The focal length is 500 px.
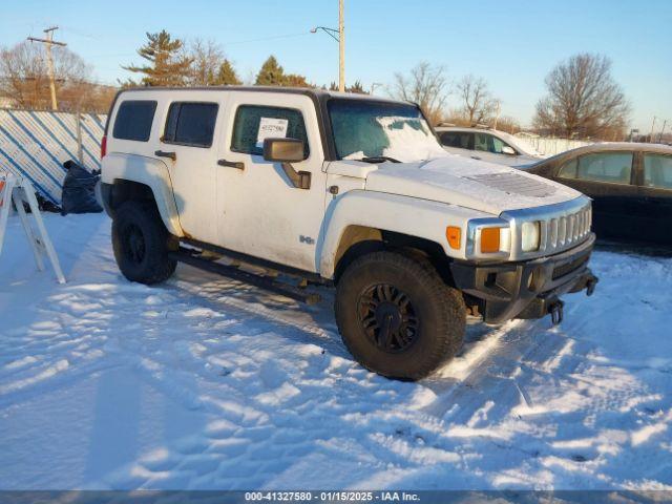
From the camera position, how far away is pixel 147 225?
515 centimetres

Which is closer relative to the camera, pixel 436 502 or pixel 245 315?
pixel 436 502

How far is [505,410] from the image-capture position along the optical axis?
318cm

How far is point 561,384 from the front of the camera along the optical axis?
11.5 feet

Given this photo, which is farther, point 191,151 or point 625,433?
point 191,151

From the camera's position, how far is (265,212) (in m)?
4.14

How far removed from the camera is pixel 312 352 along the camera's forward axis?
391cm

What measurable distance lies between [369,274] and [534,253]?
1.09m

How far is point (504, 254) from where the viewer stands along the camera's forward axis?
3035mm

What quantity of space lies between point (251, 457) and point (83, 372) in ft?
5.18

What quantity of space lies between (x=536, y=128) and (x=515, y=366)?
65.2m

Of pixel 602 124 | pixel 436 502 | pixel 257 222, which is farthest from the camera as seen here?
pixel 602 124

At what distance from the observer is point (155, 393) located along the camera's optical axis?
3217mm

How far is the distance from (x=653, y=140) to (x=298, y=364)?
80.4 m

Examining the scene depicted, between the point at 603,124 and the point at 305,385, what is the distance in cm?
6499

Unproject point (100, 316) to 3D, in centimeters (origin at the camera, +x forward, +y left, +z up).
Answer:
(447, 210, -58)

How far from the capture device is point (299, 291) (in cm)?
414

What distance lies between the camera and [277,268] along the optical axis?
4211mm

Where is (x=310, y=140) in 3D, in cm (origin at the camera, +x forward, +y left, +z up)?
(383, 20, 85)

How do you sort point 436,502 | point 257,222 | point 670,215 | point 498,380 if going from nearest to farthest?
point 436,502
point 498,380
point 257,222
point 670,215

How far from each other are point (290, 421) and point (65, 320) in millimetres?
2527

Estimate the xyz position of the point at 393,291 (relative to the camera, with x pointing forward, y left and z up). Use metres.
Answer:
(3.41, -0.39, -0.27)

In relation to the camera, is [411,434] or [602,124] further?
[602,124]
